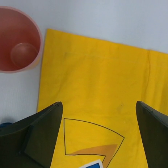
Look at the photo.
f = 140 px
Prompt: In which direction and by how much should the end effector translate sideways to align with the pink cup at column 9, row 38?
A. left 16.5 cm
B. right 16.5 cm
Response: A

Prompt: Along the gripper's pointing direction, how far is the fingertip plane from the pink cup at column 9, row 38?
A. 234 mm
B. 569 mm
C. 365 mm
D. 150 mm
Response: D

